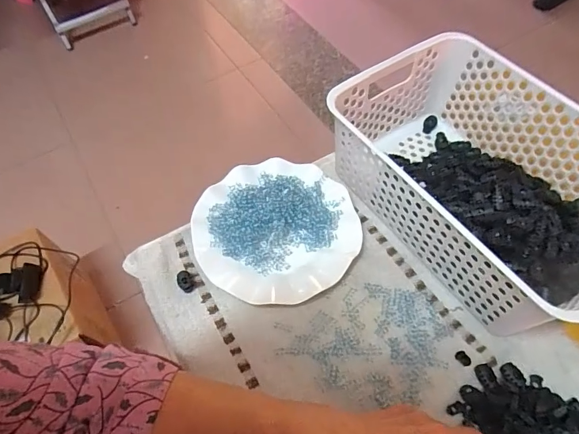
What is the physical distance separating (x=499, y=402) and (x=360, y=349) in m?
0.128

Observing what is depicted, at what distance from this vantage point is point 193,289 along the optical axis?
1.408ft

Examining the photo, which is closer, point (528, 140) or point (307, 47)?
point (528, 140)

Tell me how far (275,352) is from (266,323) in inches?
1.23

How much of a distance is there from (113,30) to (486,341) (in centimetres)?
164.7

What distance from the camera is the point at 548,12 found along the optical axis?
5.264 feet

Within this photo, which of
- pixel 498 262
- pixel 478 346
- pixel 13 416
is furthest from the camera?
pixel 478 346

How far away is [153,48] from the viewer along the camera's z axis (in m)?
1.494

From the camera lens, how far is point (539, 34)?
164.2 cm

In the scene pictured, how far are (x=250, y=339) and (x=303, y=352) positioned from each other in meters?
0.055

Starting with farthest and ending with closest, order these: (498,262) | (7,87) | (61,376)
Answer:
(7,87) > (498,262) > (61,376)

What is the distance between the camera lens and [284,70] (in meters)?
1.384

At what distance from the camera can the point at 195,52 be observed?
144.8 cm

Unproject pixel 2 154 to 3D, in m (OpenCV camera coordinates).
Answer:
(-1.228, -0.263, 1.656)

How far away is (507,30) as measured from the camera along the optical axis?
1.655 meters

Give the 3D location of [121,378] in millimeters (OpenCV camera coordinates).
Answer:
(-137, 132, 312)

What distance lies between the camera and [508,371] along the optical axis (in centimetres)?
37.4

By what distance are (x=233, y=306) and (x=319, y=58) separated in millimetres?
1184

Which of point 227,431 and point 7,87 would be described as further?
point 7,87

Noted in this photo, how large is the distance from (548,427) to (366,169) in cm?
27.9

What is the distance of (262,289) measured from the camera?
0.416m

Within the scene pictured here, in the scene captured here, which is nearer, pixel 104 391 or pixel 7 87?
pixel 104 391

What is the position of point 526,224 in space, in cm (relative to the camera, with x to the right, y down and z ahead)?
(23.6, 0.8, 40.4)
